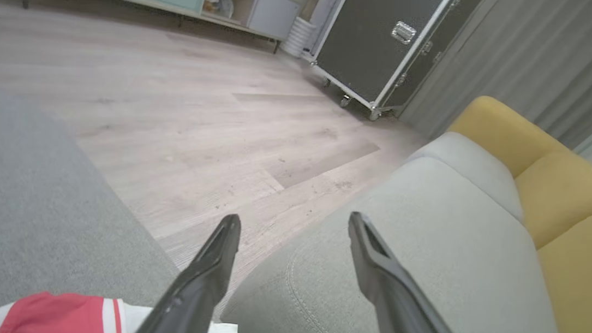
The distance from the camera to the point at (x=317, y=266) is 39.4 centimetres.
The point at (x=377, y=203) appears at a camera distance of 62.8 centimetres.
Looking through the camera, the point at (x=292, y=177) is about 120.8 centimetres away.
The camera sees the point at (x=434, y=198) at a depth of 76.5 centimetres.
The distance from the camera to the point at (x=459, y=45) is 279.6 centimetres.
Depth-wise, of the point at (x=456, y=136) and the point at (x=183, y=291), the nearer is the point at (x=183, y=291).
